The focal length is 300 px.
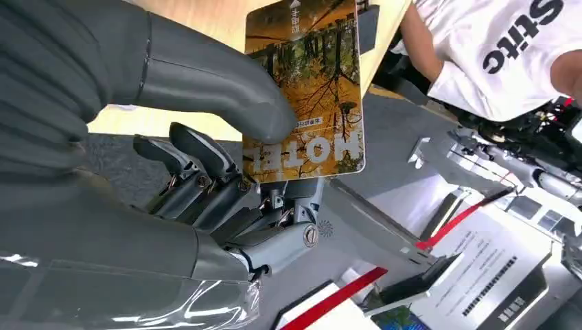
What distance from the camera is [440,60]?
0.867m

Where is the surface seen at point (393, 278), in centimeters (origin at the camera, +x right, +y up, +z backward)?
(44.2, -48.2, -127.8)

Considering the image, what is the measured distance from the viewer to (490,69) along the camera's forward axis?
0.808 m

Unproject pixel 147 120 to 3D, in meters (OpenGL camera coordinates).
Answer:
(-0.161, 0.052, -0.330)

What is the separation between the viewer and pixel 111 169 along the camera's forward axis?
1120mm

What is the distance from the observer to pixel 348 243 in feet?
4.660

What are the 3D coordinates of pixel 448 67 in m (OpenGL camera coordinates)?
(0.451, 0.285, -0.846)

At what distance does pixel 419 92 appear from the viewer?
3.328 ft

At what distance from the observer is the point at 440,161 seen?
3.369 meters

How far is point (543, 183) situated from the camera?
1.546 meters

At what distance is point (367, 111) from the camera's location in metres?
2.252

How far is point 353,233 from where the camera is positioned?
4.586 ft
